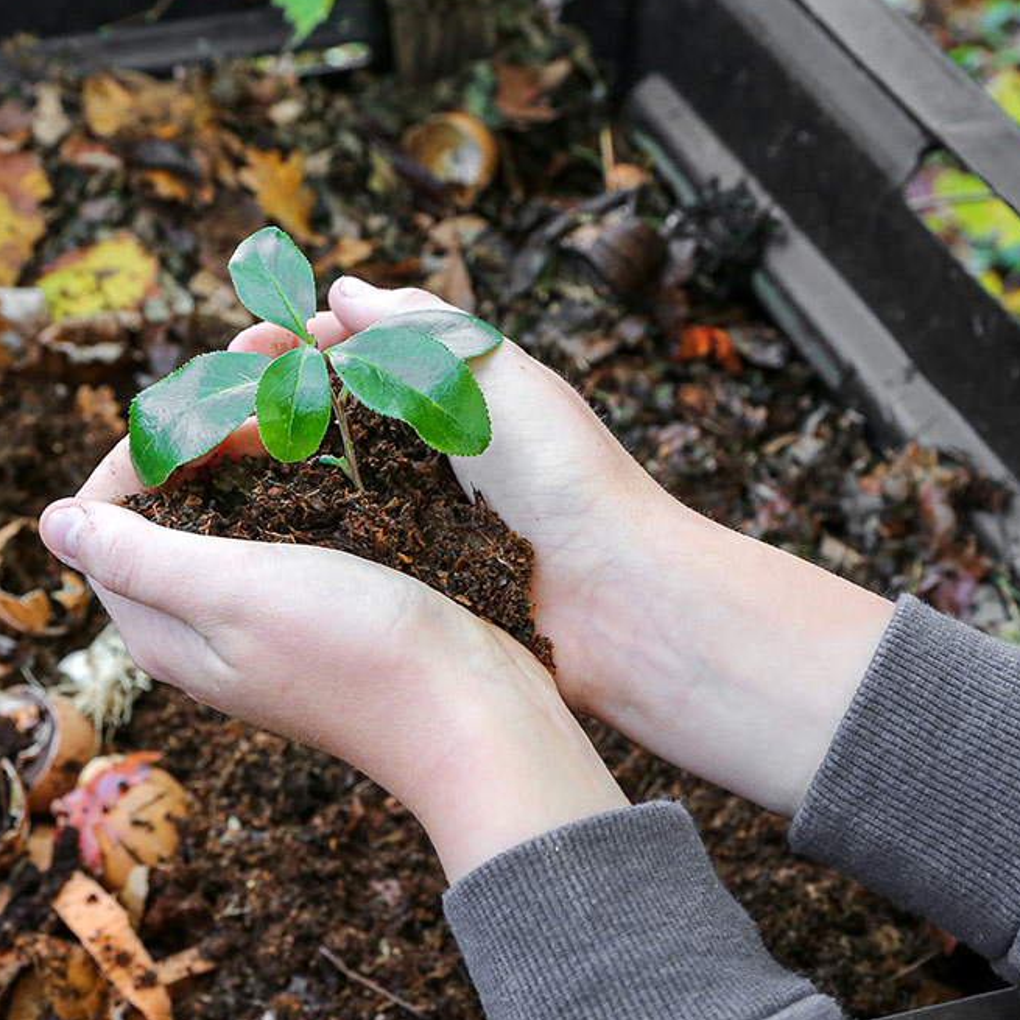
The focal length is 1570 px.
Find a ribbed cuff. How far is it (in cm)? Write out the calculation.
Position in the image: (956, 777)
Endpoints: (905, 905), (1011, 647)
Apparent size = √((1011 - 905)² + (905 - 647)²) = 279 px
True size ≈ 7.5 cm
Distance = focal length · true size / apparent size = 1570 · 7.5 / 279 = 42.2 cm
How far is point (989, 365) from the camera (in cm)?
61.9
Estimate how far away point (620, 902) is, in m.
0.386
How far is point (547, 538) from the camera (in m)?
0.476
